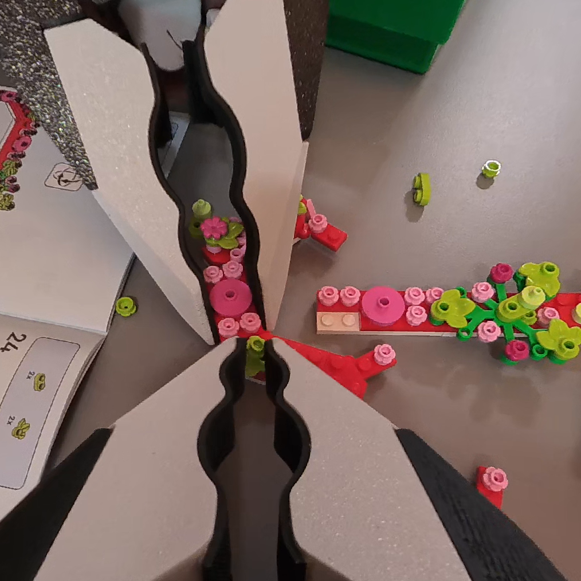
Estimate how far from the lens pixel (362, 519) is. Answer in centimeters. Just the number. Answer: 7.1
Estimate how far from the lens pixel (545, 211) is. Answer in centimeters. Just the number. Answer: 22.4
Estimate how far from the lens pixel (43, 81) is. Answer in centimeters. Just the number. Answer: 13.8
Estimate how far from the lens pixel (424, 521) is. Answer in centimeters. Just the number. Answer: 7.1
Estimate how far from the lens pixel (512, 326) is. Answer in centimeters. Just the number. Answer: 17.4
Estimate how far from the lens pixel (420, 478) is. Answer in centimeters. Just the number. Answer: 8.1
